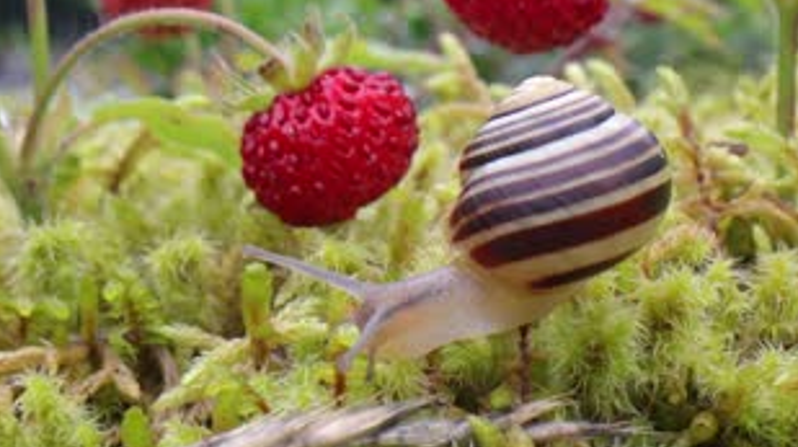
- true distance the red strawberry at (329, 145) to the green leaf at (174, 125): 2 centimeters
